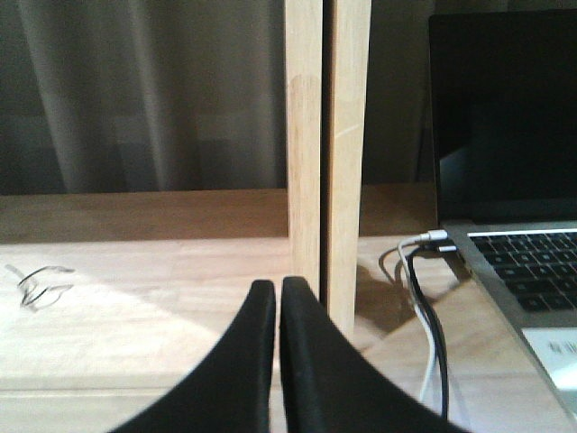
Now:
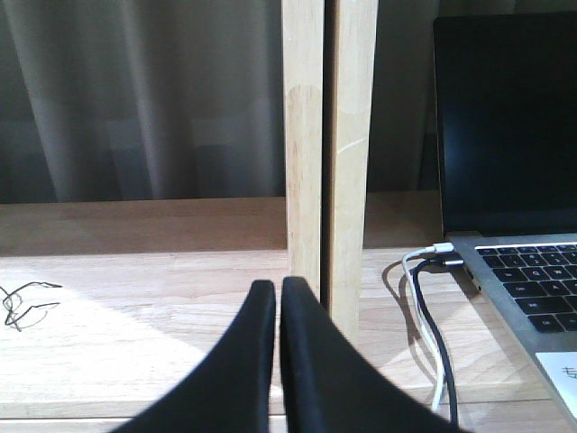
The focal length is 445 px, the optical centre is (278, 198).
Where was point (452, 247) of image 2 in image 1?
[445, 234]
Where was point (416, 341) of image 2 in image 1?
[409, 320]
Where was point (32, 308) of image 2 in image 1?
[47, 290]
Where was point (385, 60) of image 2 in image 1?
[383, 57]
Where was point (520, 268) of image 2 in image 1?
[510, 253]
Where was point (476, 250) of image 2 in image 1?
[469, 237]
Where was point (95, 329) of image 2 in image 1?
[107, 309]
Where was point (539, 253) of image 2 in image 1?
[529, 239]
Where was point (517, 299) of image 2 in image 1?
[506, 281]
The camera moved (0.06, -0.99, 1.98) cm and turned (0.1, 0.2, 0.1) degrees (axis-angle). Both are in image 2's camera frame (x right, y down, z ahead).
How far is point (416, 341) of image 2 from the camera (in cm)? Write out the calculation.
Match in image 1: (409, 320)
Lens distortion: small
With the camera's turn undone = (409, 320) rotated by (-0.1, -0.2, -0.1) degrees = (408, 320)
Disparity in y = 320 - 341 = -21 px
Pixels from centre = 320 - 198 = 122 px
Depth = (focal length × move down - pixels from centre × move ahead) / disparity = (445 × (-0.99) - 122 × 1.98) / (-21) = (-440.55 - 241.56) / (-21) = -682.11 / (-21) = 32.5 cm
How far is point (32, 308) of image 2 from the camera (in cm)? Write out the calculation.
Match in image 1: (47, 290)
Lens distortion: small
With the camera's turn undone = (47, 290) rotated by (-0.1, -0.2, -0.1) degrees = (45, 291)
Disparity in y = 291 - 308 = -17 px
Pixels from centre = 291 - 198 = 93 px
Depth = (focal length × move down - pixels from centre × move ahead) / disparity = (445 × (-0.99) - 93 × 1.98) / (-17) = (-440.55 - 184.14) / (-17) = -624.69 / (-17) = 36.7 cm
